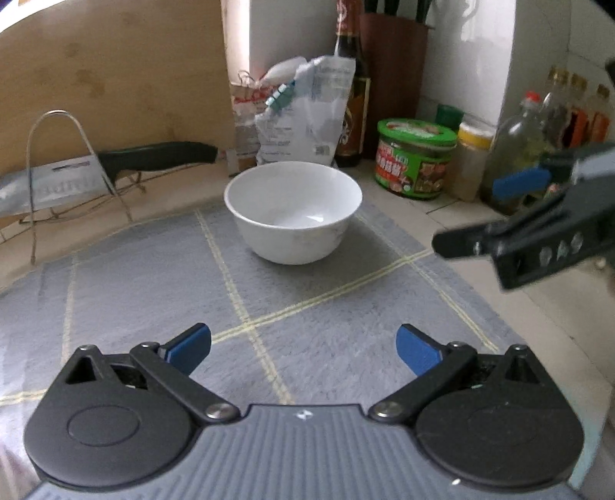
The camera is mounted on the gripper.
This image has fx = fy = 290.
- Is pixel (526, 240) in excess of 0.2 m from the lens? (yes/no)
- no
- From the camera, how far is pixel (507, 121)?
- 0.271 m
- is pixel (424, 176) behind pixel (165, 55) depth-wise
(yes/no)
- yes
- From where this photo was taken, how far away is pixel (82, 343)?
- 0.161 m
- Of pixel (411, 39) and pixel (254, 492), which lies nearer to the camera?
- pixel (254, 492)
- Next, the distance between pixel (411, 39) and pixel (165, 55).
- 0.321 m
